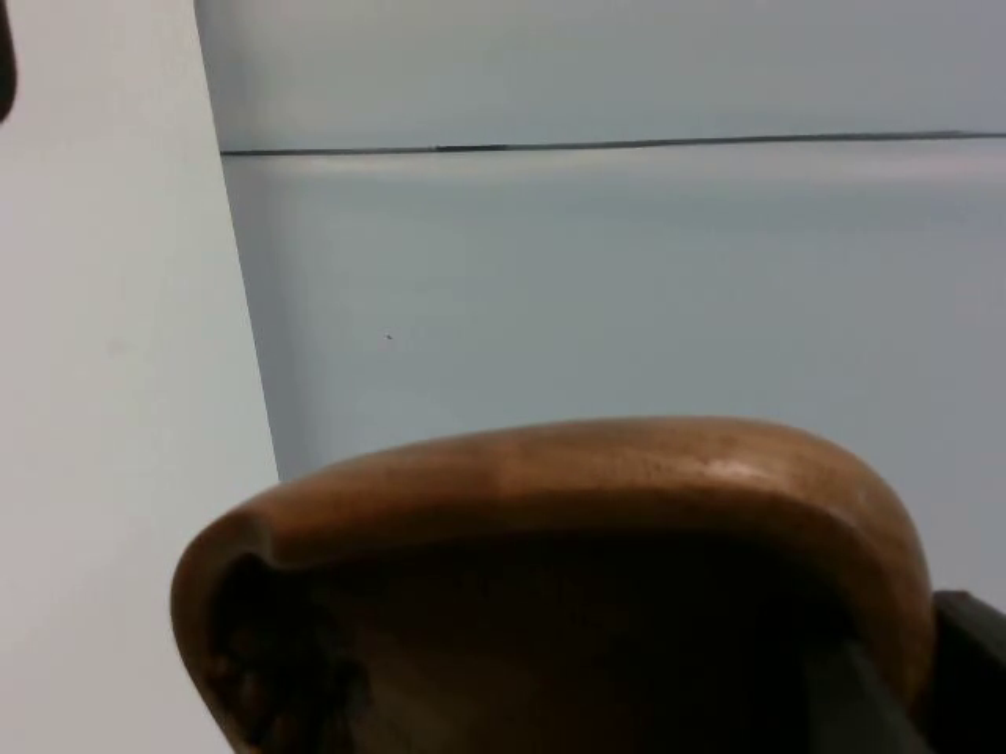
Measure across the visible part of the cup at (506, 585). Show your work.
Actual span ≈ 9.6 cm
Edge pixels: (173, 585), (931, 585)
Apparent span = 931 - 173 = 758 px
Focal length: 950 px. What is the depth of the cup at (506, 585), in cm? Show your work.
Depth = focal length · actual span / apparent span = 950 · 9.6 / 758 = 12.0 cm
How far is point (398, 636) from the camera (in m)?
0.132
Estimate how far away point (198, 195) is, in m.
0.532
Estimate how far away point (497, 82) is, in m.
0.489
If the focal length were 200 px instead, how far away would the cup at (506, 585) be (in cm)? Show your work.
Depth = focal length · actual span / apparent span = 200 · 9.6 / 758 = 2.5 cm
